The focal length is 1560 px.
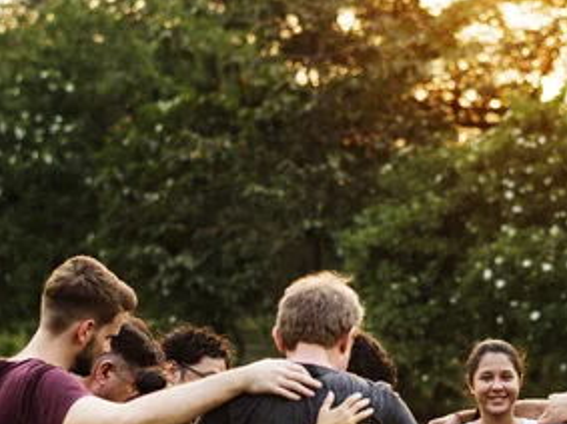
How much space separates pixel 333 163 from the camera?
1400 inches

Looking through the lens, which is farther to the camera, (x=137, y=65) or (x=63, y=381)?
(x=137, y=65)

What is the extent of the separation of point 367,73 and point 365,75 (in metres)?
0.07

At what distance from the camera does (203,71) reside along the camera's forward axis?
125 ft

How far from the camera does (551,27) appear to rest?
126 ft

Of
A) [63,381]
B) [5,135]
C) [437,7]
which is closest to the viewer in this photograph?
[63,381]

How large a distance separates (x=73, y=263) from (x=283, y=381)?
1.03 metres

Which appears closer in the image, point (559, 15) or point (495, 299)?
point (495, 299)

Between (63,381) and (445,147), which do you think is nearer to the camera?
(63,381)

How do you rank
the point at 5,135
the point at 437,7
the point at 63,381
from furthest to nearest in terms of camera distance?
the point at 5,135
the point at 437,7
the point at 63,381

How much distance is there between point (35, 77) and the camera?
43710 millimetres

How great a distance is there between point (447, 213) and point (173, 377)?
87.7 ft

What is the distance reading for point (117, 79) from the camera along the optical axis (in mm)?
43531

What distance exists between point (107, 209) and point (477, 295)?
1099 centimetres

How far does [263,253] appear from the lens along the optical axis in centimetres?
3633

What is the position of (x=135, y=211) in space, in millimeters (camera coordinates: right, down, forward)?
(-3522, -18, 37701)

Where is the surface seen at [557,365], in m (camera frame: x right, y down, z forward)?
(5.58, 3.12, 31.46)

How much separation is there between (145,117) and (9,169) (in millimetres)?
5782

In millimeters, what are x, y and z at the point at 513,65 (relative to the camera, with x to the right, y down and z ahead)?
(5585, -3581, 37806)

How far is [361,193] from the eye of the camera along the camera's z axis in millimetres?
36449

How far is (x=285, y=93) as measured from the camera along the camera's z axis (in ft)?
116

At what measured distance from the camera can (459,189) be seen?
32.8m

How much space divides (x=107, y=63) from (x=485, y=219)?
1523 centimetres
